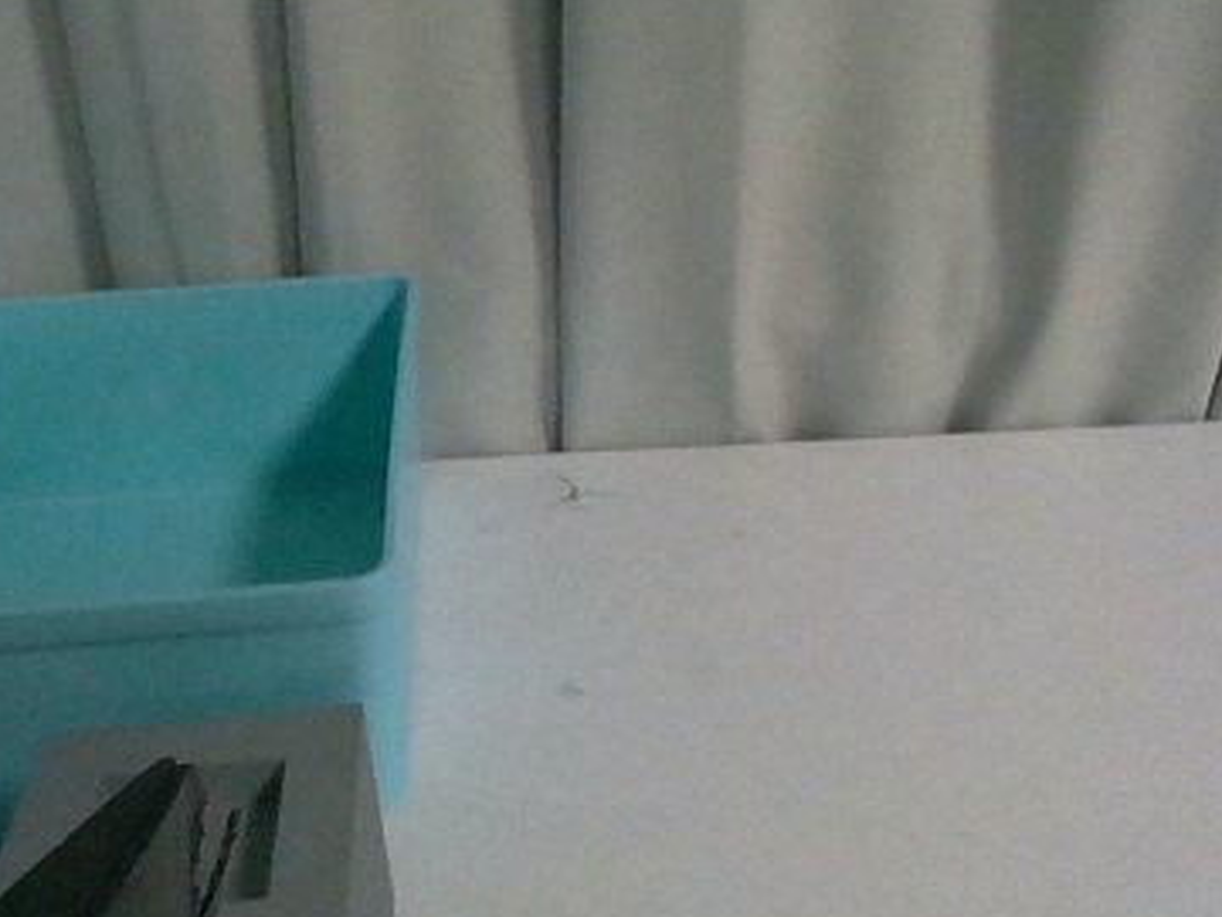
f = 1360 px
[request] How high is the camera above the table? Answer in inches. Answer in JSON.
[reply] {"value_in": 13.3}
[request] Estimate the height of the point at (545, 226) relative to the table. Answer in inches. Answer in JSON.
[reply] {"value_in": 4.6}
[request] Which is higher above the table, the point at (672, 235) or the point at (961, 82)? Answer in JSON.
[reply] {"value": "point at (961, 82)"}
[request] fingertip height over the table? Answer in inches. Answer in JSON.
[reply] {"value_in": 10.4}
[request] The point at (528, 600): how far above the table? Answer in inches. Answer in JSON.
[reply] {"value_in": 0.0}
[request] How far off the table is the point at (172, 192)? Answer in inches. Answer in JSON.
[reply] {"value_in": 5.7}
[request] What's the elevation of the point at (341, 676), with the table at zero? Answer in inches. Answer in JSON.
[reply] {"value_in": 2.7}
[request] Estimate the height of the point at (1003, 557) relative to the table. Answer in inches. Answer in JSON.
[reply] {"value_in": 0.0}
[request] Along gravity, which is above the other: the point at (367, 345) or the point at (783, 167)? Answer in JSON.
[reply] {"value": "point at (783, 167)"}
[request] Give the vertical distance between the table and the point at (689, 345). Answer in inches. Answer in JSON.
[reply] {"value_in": 2.3}
